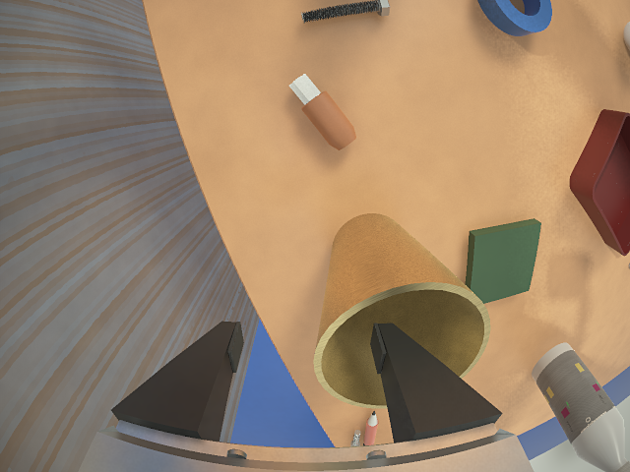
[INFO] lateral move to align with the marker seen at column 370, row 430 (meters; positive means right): +0.07
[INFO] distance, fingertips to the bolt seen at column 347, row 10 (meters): 0.17
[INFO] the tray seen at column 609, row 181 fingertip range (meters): 0.30
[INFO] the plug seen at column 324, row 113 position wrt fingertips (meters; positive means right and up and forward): [+0.01, +0.09, +0.08]
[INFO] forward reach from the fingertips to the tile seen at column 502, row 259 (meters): 0.08
